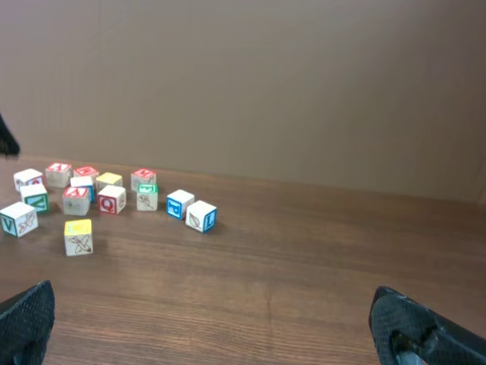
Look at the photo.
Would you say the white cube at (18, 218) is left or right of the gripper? left
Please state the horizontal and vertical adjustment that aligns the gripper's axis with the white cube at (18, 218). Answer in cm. 23.7 centimeters left, 13.4 centimeters down
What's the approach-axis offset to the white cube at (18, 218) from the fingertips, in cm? 26.9 centimeters
